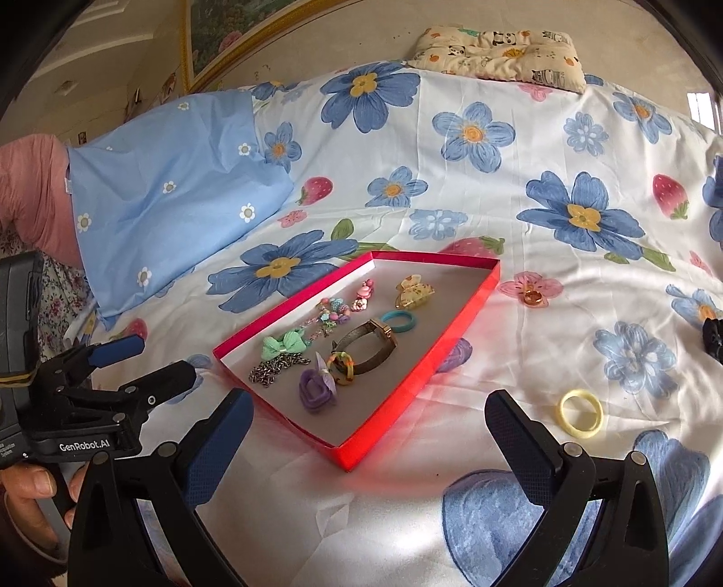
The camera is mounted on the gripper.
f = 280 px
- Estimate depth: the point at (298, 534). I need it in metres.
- Roughly 0.108 m.
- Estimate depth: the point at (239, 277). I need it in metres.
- Roughly 0.484 m.
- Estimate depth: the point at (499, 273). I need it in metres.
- Roughly 0.312 m.
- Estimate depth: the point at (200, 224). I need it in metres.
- Roughly 0.576 m.
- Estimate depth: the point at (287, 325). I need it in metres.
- Roughly 0.341 m.
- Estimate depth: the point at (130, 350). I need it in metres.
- Roughly 0.180 m.
